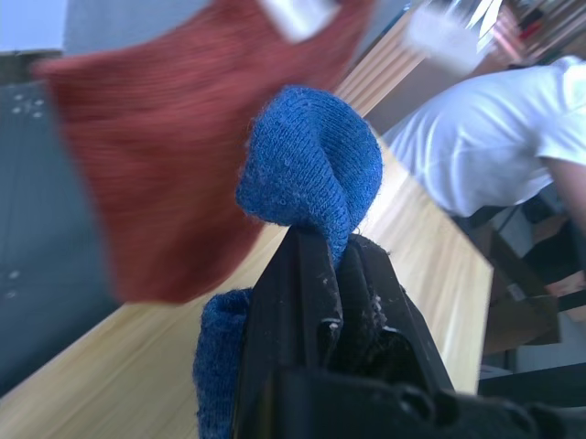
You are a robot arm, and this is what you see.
Query: what depth is the white shirt near (494, 138) at
[A] 31 inches
[B] 66 inches
[C] 14 inches
[D] 7 inches
Result: [A] 31 inches
Query: The spot at (389, 315) nearer to the lens than the spot at (174, 315)?
[A] No
[B] Yes
Result: [B] Yes
Query: The spot at (461, 178) — depth?
[A] 11 inches
[B] 56 inches
[C] 19 inches
[D] 33 inches
Result: [D] 33 inches
Query: How far is the spot at (418, 315) from where the picture was taken (inches)?
Result: 3 inches
